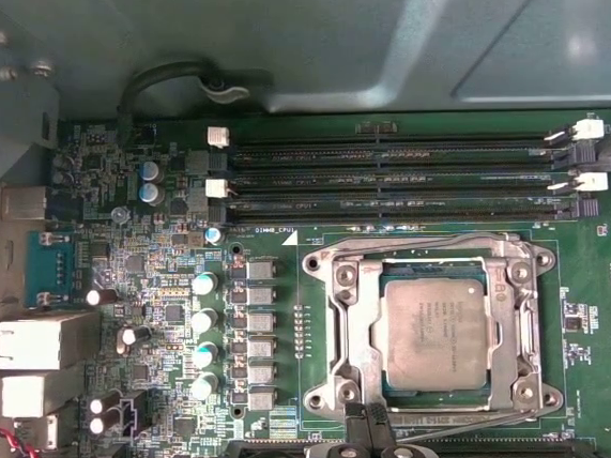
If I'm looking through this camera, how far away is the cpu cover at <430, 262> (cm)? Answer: 17.2
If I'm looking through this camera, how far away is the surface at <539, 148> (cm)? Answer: 17.4
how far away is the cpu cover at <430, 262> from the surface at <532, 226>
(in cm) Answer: 4.6
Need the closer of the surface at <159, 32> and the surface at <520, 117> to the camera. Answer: surface at <159, 32>
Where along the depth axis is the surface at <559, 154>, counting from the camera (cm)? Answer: 16.8
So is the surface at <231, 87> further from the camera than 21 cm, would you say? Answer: no
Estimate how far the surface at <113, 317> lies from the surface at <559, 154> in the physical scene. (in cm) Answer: 19.4
